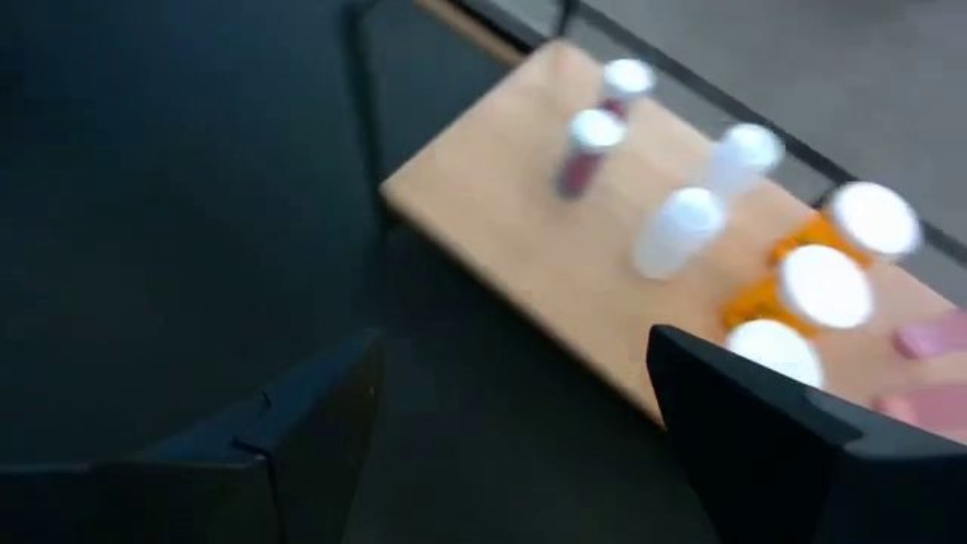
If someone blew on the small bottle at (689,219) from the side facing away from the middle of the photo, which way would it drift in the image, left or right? left
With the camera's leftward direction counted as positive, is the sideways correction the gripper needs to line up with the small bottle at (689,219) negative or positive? negative
